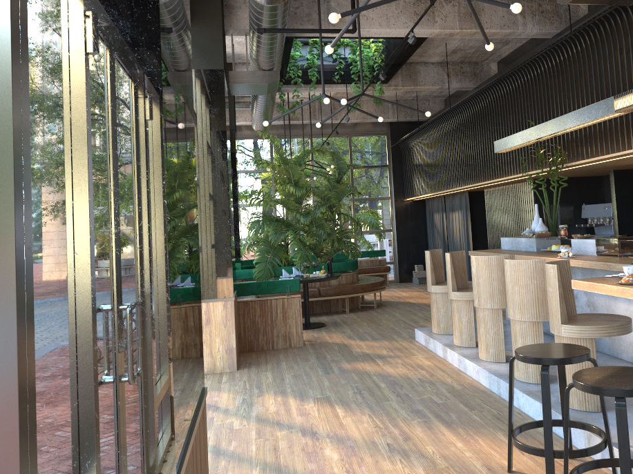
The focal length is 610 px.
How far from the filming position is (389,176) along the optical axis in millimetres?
15285

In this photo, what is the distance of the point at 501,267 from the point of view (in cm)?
546

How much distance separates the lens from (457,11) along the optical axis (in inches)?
306

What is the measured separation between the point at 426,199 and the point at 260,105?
6074 mm

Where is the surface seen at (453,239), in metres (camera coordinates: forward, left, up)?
(13.01, -2.95, -0.07)

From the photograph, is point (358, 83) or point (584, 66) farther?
point (358, 83)

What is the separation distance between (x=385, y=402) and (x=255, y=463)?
1.42 meters

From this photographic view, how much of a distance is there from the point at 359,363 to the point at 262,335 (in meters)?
1.63

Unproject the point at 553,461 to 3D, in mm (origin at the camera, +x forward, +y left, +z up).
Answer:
(3137, -1216, -1153)

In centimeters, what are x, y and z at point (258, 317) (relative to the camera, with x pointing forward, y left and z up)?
(784, 70, -98)

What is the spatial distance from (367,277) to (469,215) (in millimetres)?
2342

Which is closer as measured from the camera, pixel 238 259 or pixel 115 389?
pixel 115 389

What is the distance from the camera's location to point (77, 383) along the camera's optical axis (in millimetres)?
1846

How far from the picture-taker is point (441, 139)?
11.9m

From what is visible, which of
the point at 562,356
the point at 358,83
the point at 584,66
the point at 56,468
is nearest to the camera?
the point at 56,468

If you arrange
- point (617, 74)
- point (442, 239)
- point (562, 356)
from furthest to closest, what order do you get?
point (442, 239) > point (617, 74) > point (562, 356)

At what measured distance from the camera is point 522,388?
465 cm

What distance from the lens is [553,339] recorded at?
6311 millimetres

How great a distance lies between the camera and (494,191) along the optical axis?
10.7 metres

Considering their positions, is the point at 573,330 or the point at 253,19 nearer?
the point at 573,330

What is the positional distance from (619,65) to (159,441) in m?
5.77

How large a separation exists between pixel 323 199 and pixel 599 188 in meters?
4.93

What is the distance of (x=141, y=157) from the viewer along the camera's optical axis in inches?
73.0
